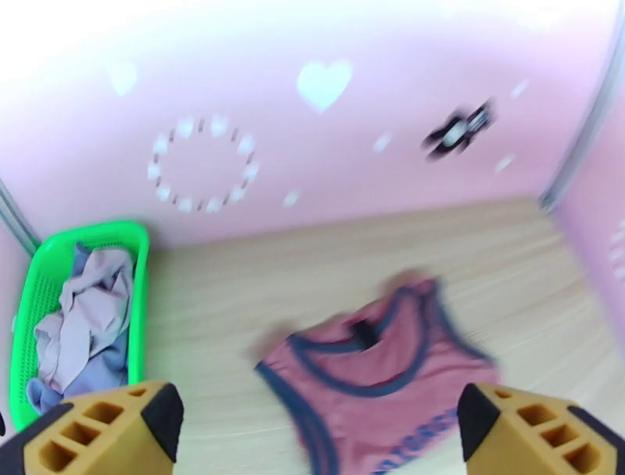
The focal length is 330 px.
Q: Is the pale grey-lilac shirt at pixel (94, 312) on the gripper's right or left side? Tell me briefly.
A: Looks like left.
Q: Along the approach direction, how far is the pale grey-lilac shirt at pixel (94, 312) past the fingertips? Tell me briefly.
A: 230 mm in the pointing direction.
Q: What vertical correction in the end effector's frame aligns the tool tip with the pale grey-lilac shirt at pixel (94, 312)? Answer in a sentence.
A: It's 172 mm down in the gripper's frame.
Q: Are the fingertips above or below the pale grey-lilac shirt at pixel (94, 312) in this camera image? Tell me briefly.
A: The fingertips appear below the pale grey-lilac shirt at pixel (94, 312) in the camera image.
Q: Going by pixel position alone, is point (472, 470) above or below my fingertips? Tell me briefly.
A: In the image, point (472, 470) is below the fingertips.
